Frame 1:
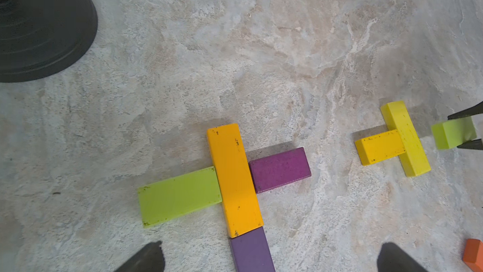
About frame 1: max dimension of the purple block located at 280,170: 0.057 m
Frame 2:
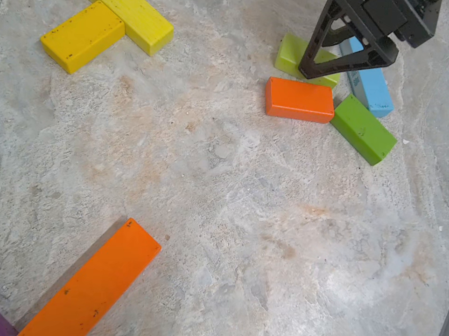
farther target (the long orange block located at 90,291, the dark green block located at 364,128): The dark green block
